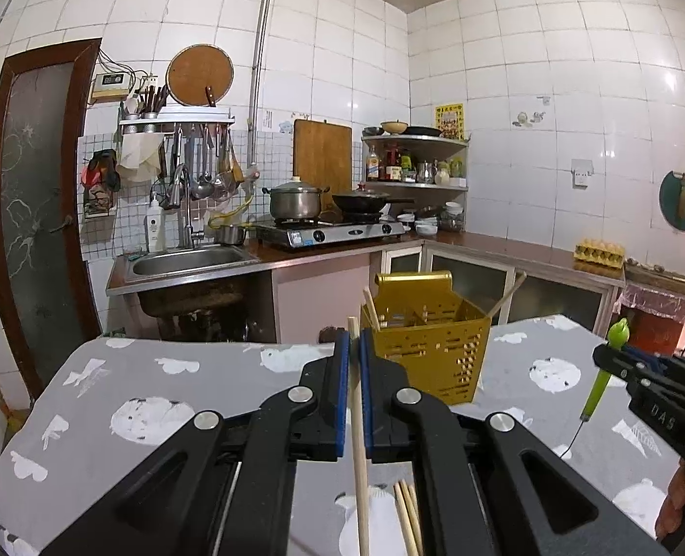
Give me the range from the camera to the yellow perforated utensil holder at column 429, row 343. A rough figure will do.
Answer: It's roughly 33 centimetres from the lens.
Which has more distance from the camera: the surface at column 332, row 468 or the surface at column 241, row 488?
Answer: The surface at column 332, row 468 is more distant.
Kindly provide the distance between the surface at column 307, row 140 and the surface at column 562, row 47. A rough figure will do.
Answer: It's about 182 centimetres.
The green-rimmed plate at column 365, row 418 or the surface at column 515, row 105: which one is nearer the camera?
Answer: I don't see a green-rimmed plate.
